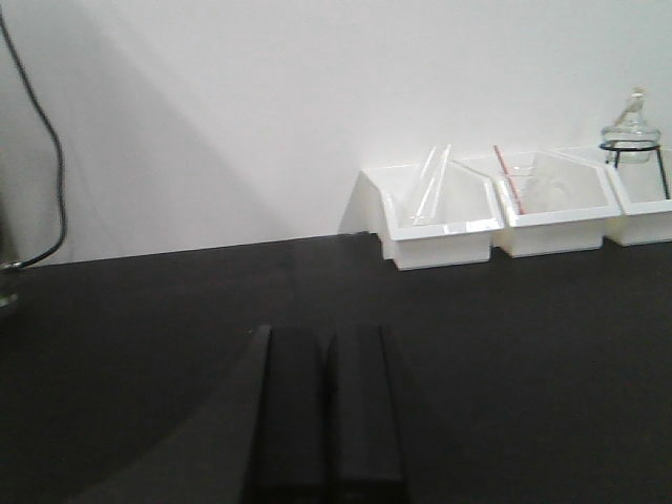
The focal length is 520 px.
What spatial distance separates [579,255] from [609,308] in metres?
0.16

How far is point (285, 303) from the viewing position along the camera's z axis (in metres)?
0.65

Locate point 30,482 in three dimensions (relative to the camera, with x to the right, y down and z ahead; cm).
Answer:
(-21.4, 18.5, 38.0)

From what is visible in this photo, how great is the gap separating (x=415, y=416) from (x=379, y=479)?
17 mm

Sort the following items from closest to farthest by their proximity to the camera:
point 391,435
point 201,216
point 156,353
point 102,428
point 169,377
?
1. point 391,435
2. point 102,428
3. point 169,377
4. point 156,353
5. point 201,216

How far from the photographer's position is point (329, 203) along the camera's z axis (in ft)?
2.94

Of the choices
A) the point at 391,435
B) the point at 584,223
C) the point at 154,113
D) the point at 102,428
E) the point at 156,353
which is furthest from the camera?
the point at 154,113

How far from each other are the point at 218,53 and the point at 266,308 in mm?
421

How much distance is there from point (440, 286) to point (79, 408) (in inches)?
16.54

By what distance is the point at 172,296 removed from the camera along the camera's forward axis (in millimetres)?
701

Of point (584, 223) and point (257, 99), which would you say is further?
point (257, 99)

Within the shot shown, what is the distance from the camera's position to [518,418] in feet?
1.32

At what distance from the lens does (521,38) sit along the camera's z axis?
84.5 centimetres

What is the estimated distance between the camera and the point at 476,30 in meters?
0.84

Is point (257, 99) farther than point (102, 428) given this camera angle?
Yes

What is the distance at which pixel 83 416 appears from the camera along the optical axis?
0.46 meters

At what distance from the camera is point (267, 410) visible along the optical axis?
0.09 metres

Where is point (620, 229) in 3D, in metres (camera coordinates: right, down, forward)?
(0.412, 0.001, 0.730)

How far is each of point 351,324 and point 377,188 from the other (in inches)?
9.39

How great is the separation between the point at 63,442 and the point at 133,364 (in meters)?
0.12

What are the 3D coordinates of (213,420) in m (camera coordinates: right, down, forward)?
(-0.018, 0.031, 0.083)

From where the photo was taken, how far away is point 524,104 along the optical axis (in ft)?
2.88
